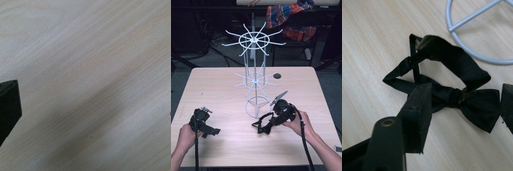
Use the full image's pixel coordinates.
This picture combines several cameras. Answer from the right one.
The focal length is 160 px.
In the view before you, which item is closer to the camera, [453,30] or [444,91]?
[444,91]

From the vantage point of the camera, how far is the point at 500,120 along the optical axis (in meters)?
0.161

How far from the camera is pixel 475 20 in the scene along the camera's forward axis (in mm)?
188

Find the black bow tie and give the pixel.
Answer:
(459,93)

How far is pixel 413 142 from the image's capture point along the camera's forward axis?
0.077m

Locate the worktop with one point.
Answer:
(345, 53)

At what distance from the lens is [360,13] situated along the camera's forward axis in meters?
0.218

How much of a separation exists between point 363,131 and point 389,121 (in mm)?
131

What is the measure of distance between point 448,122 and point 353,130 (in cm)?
10.8

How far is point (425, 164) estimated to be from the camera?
0.168m

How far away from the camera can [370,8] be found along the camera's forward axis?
217 mm

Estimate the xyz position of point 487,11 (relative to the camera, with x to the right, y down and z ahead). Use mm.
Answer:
(76, -96, 188)

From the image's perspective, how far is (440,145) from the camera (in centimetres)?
16.8

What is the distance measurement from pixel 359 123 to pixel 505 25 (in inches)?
8.29

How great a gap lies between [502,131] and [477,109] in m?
0.038

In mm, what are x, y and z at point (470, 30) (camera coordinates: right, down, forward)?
(54, -68, 187)

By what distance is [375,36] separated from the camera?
0.208 metres

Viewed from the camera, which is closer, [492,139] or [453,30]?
[492,139]
